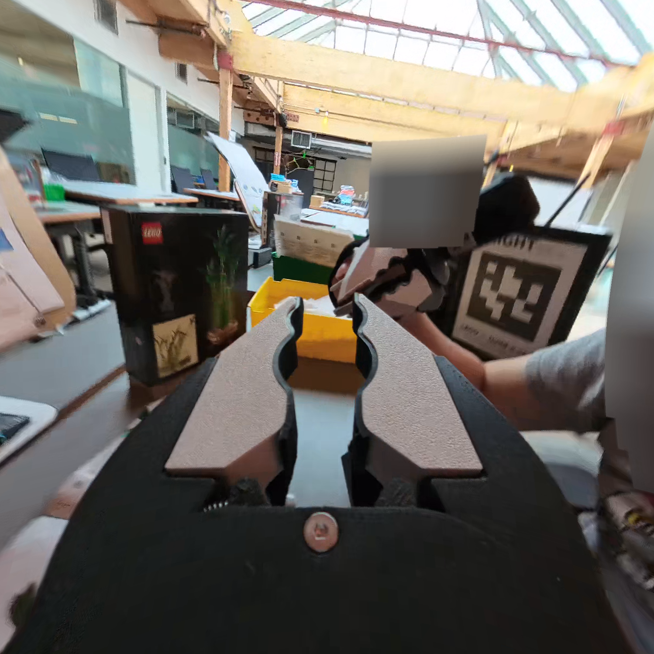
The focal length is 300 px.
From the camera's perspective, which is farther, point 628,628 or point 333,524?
point 628,628

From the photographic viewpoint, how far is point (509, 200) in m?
0.228

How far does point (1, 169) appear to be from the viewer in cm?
32.6

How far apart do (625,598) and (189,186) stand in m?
5.220

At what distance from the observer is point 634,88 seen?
4555 mm

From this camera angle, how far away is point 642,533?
282mm

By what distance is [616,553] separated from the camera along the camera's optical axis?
12.01 inches

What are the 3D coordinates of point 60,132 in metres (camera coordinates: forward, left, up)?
(4.136, 3.670, 2.685)

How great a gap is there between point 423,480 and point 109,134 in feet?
22.348

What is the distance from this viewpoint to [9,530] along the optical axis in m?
0.271

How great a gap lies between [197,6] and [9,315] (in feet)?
21.139

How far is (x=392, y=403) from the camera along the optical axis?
0.079 metres

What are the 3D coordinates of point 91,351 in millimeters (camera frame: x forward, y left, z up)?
(528, 413, -44)

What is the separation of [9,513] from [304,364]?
1.351 ft

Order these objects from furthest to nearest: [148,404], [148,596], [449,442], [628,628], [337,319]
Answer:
[337,319], [148,404], [628,628], [449,442], [148,596]

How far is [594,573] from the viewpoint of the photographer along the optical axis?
1.90 inches

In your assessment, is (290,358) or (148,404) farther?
(148,404)

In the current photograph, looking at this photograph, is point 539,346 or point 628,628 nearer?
point 628,628

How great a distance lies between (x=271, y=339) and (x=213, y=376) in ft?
0.075

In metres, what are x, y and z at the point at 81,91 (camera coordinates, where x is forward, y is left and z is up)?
(4.311, 3.529, 3.401)

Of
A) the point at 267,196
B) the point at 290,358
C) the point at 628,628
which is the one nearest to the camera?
the point at 290,358

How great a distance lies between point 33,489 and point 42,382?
20.2 cm

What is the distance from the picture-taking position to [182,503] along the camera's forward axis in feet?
0.191
